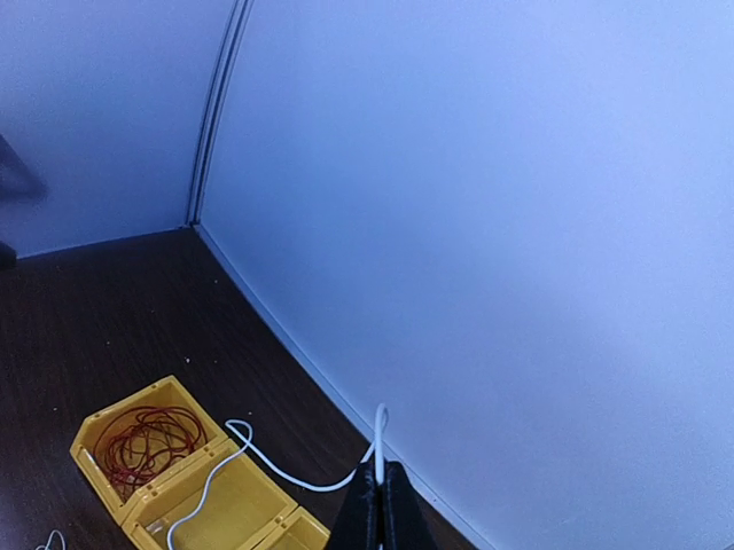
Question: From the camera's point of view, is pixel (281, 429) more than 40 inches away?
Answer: No

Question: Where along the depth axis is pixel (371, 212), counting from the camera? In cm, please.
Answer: 54.6 centimeters

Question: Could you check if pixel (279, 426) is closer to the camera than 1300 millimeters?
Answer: Yes

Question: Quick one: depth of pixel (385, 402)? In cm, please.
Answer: 59.8 centimeters

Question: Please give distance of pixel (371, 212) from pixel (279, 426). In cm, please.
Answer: 35.4 centimeters

